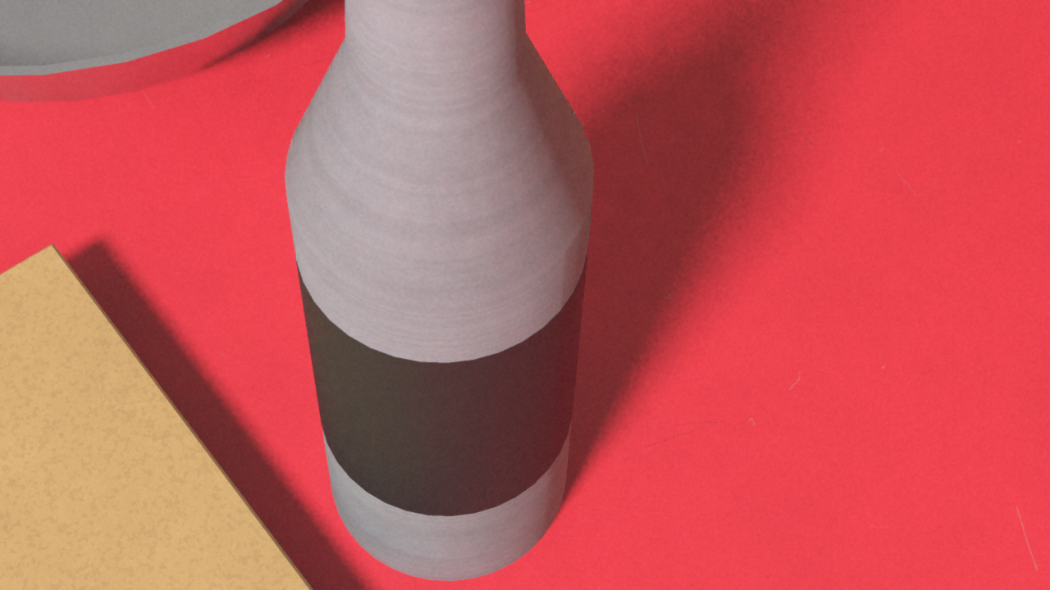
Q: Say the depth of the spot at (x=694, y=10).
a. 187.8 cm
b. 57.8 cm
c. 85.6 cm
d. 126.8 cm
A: b
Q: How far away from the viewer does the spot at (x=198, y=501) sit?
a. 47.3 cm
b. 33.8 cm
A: a
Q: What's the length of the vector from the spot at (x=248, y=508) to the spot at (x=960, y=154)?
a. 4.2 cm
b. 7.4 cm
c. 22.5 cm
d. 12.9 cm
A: c
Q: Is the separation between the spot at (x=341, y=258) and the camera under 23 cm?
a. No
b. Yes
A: a
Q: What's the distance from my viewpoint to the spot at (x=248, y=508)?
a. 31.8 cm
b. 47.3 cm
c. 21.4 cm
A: b
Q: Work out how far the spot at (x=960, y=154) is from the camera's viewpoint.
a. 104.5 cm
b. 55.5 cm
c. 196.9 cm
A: b
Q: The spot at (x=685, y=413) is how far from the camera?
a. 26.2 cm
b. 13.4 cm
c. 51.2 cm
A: c
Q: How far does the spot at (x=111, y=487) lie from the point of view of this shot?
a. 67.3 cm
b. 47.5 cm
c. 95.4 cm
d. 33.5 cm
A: b
